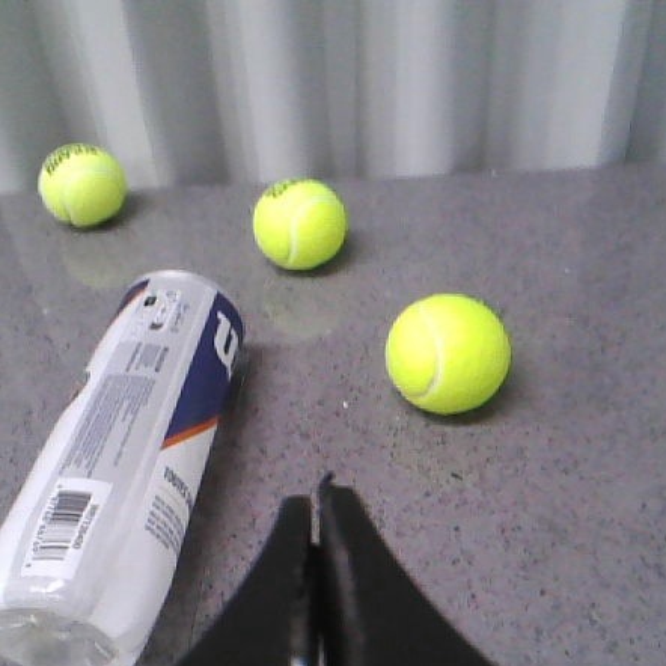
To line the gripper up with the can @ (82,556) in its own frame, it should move 0.089 meters to the left and 0.103 meters down.
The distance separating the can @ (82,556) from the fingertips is 0.194 meters.
